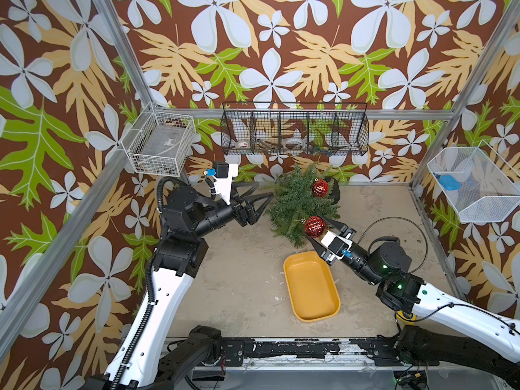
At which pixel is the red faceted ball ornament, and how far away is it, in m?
(320, 188), 0.725 m
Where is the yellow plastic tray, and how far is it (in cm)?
(304, 272), 91.6 cm
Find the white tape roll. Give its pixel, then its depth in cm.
(292, 142), 100.5 cm
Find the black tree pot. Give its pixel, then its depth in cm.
(335, 194), 111.0 cm
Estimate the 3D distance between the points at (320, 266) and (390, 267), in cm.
48.5
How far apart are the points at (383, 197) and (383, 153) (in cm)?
21.5
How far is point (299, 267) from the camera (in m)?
0.938
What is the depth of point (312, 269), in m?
0.927
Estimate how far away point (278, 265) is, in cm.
95.2
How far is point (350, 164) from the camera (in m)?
1.190
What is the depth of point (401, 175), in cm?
122.7
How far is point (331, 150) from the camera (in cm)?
97.7
